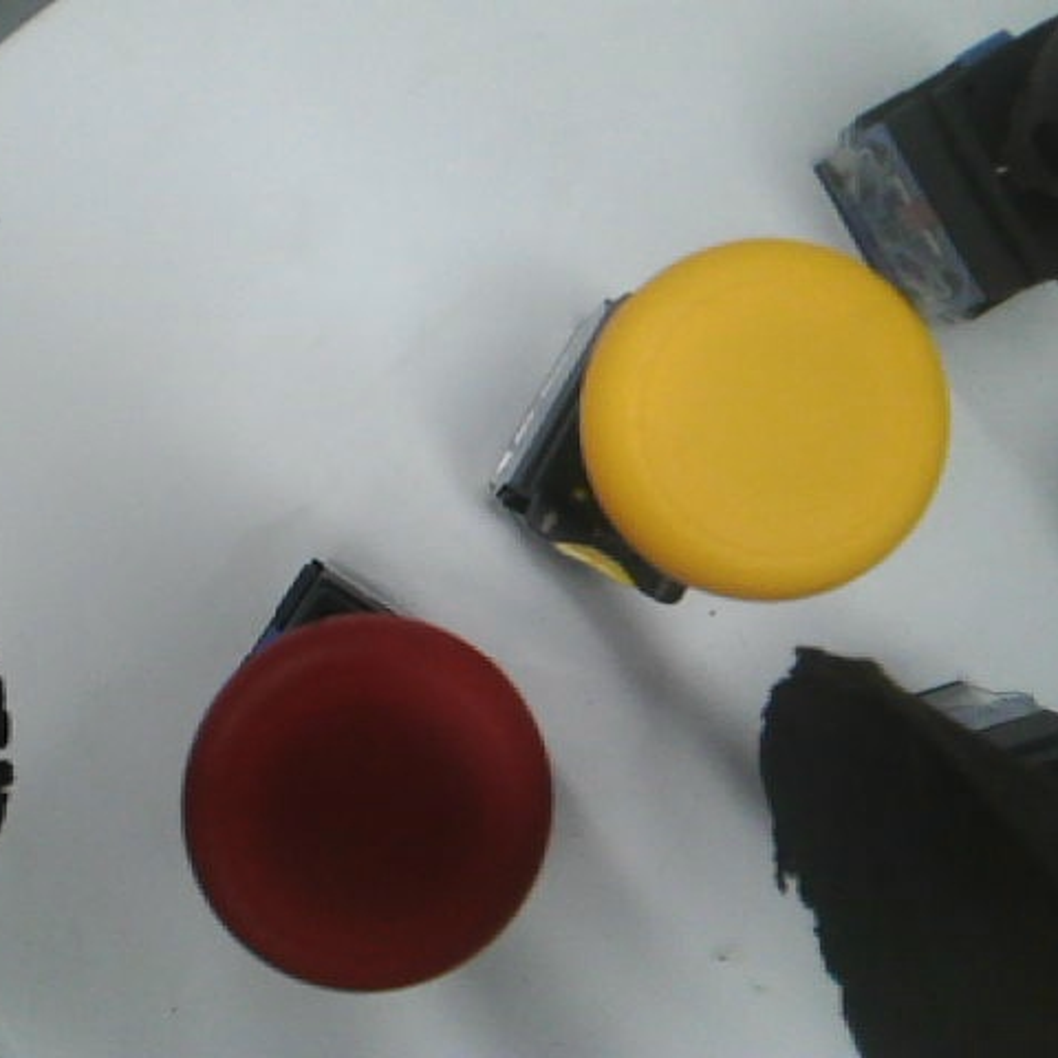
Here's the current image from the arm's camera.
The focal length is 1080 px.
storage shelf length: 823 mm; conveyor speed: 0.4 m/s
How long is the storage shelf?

The storage shelf is 823 mm long.

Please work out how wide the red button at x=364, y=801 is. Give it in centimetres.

approximately 3.8 cm

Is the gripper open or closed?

It's not clear from this photo whether the gripper is open or closed.

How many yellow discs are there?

There is one yellow disc.

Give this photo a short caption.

Round-topped push buttons on a white surface

